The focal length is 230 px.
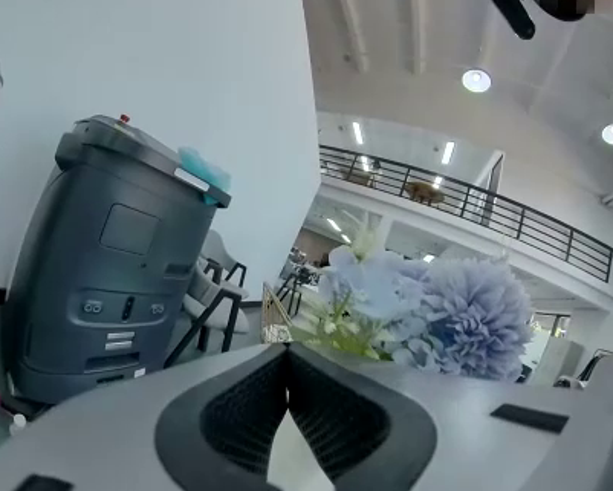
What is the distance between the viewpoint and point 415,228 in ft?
15.611

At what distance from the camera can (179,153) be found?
24.01 inches

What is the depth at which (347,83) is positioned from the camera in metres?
5.455

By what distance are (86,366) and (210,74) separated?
1.663 m

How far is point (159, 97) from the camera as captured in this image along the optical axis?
992 millimetres

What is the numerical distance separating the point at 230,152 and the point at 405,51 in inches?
220.97

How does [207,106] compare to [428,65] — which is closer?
[207,106]

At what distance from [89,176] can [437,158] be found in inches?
318.46

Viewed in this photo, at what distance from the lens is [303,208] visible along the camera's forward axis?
10.487ft

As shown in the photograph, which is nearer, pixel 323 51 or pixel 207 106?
pixel 207 106

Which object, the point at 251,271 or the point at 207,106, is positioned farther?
the point at 251,271

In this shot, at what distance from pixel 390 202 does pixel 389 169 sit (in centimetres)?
98.8

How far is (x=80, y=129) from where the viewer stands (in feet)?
1.366

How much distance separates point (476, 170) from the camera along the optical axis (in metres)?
6.003

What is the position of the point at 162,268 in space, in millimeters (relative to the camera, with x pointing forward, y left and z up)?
(668, 464, -81)

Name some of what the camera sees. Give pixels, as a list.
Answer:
- flowers (431, 314)

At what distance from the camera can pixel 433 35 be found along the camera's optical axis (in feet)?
11.992

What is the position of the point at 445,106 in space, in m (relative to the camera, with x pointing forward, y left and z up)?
(4.719, -3.492, 3.333)
